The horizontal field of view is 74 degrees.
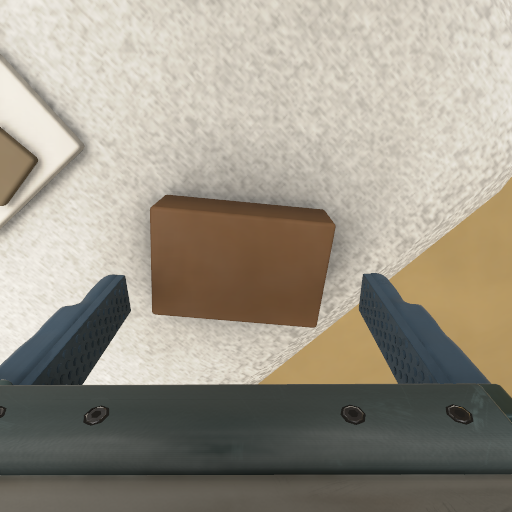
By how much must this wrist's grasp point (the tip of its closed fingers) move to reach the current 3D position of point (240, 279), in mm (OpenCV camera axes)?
(-2, -5, 11)

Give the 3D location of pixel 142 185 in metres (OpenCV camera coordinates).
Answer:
(-0.062, -0.039, 0.186)

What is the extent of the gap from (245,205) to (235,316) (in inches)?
2.34

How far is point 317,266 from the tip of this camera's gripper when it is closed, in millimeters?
39

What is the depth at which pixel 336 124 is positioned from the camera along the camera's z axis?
0.174m

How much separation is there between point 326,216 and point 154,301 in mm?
100

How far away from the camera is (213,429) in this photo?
0.063 meters

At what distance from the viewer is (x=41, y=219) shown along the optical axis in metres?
0.193

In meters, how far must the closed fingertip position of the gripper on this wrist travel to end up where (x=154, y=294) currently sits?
0.050

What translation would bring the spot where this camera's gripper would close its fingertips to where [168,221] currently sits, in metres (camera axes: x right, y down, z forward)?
(-0.036, -0.034, -0.001)

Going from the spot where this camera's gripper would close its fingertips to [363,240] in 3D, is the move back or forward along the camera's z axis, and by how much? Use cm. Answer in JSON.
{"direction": "forward", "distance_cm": 3.7}

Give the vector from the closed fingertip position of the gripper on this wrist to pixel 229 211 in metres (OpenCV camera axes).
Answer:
(-0.007, -0.039, 0.002)

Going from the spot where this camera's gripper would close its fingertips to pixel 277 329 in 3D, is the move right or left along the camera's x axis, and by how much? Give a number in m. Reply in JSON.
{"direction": "right", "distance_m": 0.020}

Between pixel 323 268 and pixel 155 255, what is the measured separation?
0.084 metres

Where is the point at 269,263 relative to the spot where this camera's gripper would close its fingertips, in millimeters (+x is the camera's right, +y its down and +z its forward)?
(12, -14, 7)

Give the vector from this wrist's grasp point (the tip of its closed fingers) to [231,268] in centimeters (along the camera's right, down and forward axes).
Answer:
(-0.7, -1.1, 0.8)

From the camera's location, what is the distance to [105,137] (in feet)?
0.579

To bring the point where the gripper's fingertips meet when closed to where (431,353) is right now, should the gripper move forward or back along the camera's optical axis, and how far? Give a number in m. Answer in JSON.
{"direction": "back", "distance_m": 0.060}

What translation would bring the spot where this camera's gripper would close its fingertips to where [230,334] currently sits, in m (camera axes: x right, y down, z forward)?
(-0.011, 0.034, 0.059)

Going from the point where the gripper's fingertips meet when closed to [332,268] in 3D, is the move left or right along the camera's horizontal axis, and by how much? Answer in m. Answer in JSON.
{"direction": "right", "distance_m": 0.052}
